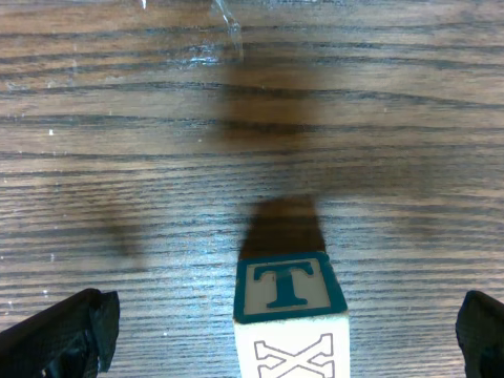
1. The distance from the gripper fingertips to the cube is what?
roughly 1.0 centimetres
